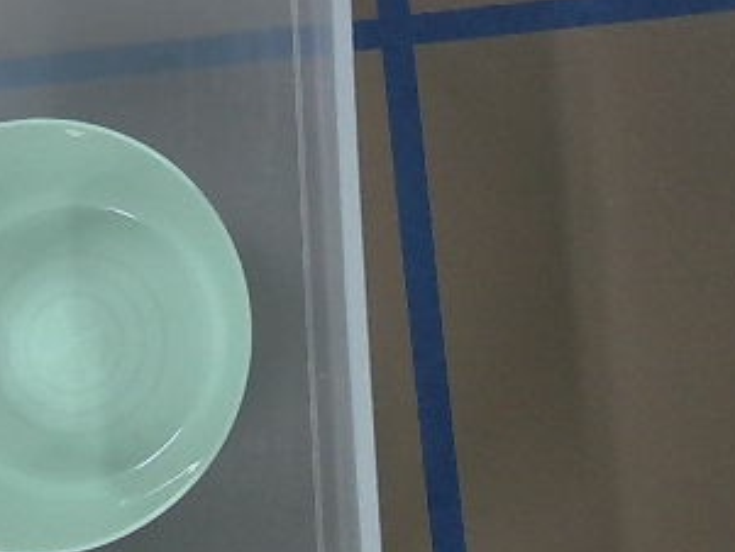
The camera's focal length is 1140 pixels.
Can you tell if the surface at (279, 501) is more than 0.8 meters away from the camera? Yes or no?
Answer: no
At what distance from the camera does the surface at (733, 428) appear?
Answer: roughly 34.4 centimeters
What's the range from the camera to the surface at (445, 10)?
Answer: roughly 35.7 centimeters
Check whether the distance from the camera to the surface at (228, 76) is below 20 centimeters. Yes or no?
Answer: no
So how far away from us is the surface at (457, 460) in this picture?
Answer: roughly 34.2 centimeters
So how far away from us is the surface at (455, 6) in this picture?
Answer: roughly 35.8 centimeters
